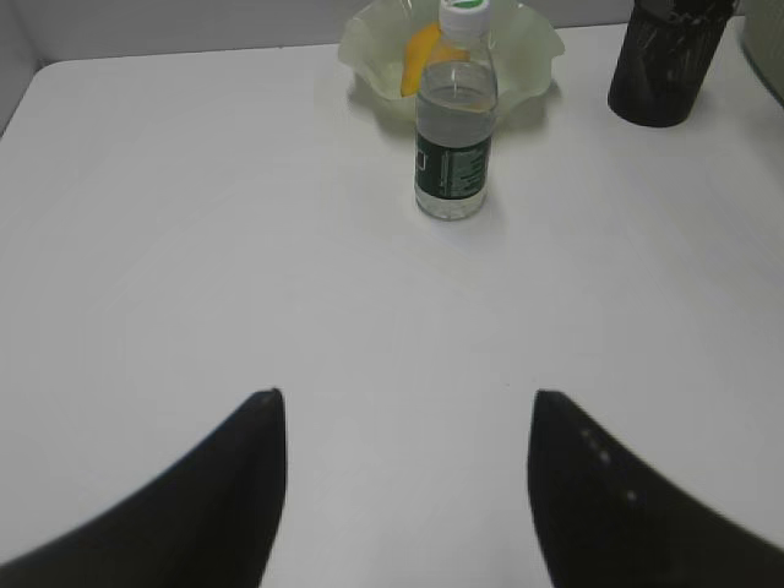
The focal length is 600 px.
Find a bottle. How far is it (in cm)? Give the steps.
Location: (458, 86)
Endpoints: (416, 109), (494, 110)
Apparent size = √((494 - 416)² + (110 - 109)²) = 78 px
Physical size ≈ 5.5 cm
Distance from the camera = focal length · physical size / apparent size = 600 · 5.5 / 78 = 42.3 cm
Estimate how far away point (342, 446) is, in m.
0.366
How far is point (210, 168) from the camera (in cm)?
53.8
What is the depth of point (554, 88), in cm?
61.6
